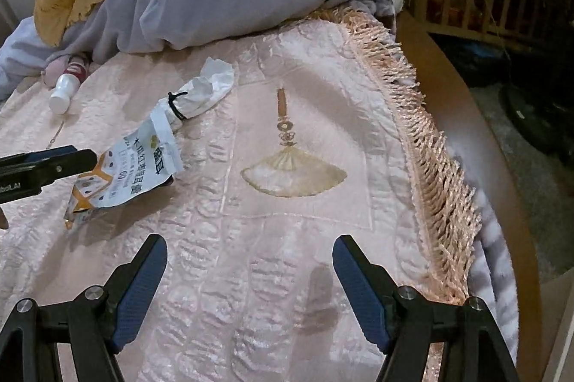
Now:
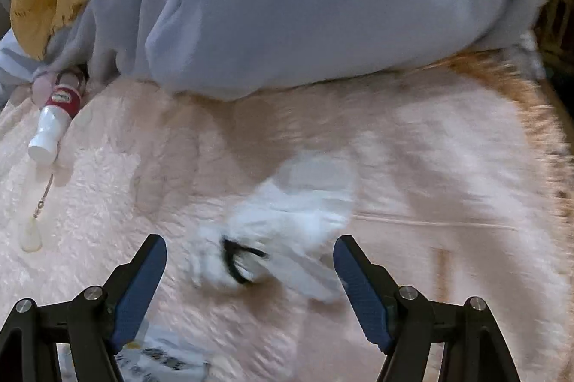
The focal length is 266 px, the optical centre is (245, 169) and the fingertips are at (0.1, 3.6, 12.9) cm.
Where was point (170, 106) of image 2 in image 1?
[150, 67]
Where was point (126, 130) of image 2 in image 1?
[122, 81]
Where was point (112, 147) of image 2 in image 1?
[112, 92]
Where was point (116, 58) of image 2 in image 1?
[117, 39]
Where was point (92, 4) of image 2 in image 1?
[105, 4]
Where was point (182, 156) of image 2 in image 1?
[156, 87]
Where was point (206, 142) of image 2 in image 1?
[170, 78]
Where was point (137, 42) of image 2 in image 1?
[132, 26]
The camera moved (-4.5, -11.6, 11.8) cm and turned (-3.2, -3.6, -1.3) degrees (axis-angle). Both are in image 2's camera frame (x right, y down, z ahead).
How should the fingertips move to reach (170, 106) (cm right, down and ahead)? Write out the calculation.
In image 1: (150, 67)
Lens distortion: too large to triangulate
Estimated depth ≈ 22.8 cm
Right of the camera ≈ -6.8 cm
Down from the camera ≈ -5.7 cm
Offset = (right, down, depth) - fingertips = (-6.8, -5.7, 22.8) - (0.1, 3.6, 12.9) = (-6.9, -9.3, 9.9) cm
If I closed now, would that point be between the fingertips? no
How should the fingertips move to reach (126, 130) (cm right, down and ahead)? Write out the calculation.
In image 1: (122, 81)
Lens distortion: too large to triangulate
Estimated depth ≈ 23.3 cm
Right of the camera ≈ -11.4 cm
Down from the camera ≈ -3.7 cm
Offset = (right, down, depth) - fingertips = (-11.4, -3.7, 23.3) - (0.1, 3.6, 12.9) = (-11.5, -7.3, 10.4) cm
If I closed now, would that point be between the fingertips? no
